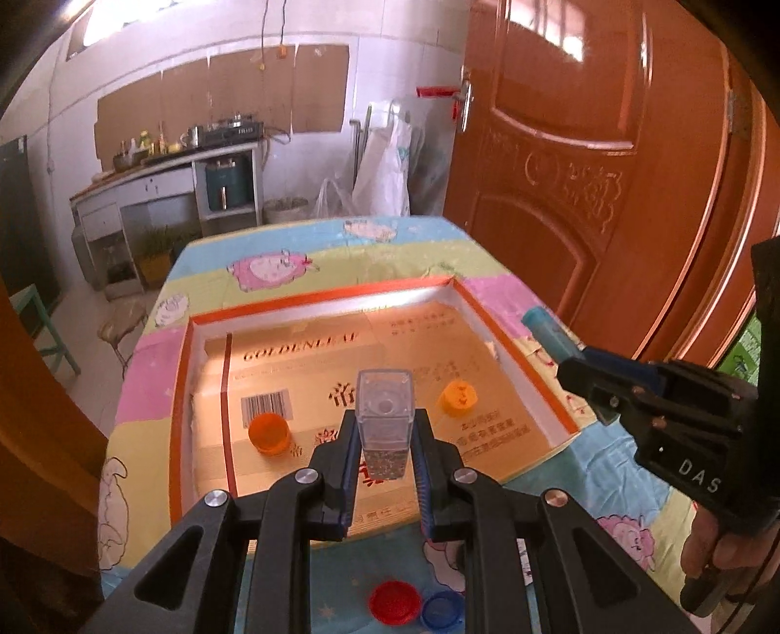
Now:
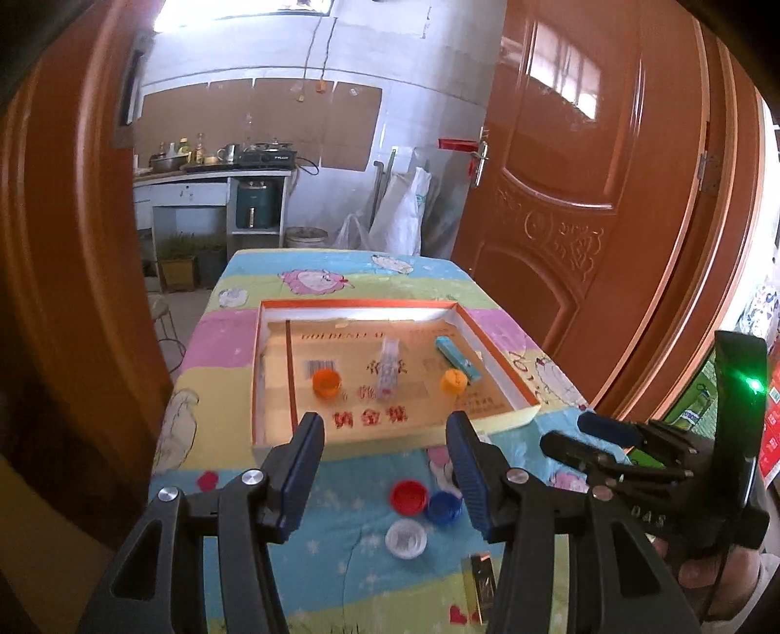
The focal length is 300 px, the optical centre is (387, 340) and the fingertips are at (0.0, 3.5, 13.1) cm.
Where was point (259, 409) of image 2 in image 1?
[185, 483]
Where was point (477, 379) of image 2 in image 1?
[490, 391]
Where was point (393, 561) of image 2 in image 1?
out of view
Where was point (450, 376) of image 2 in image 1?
[452, 393]
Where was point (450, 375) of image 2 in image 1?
[452, 392]
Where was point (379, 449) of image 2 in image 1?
[351, 535]
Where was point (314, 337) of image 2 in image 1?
[260, 356]
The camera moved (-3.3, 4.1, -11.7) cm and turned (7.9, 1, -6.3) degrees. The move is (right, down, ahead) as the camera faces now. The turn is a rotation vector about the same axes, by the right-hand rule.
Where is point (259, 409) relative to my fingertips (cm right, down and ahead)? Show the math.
Match in image 1: (185, 483)
Lens distortion: too large to triangulate
Depth by eye ≈ 25.7 cm
Right of the camera ≈ -12.0 cm
Down from the camera ≈ 6.4 cm
Offset = (right, down, depth) − fingertips = (-12.0, 6.4, 25.7) − (0.0, 3.5, 13.1) = (-12.0, 2.9, 12.6) cm
Between the fingers? no
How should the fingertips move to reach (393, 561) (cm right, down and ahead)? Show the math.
Match in image 1: out of view, so can't triangulate
Depth by eye ≈ 17.9 cm
Right of the camera ≈ 0.4 cm
Down from the camera ≈ 16.4 cm
Offset = (right, down, depth) − fingertips = (0.4, 16.4, 17.9) − (0.0, 3.5, 13.1) = (0.4, 12.9, 4.8) cm
Between the fingers? no
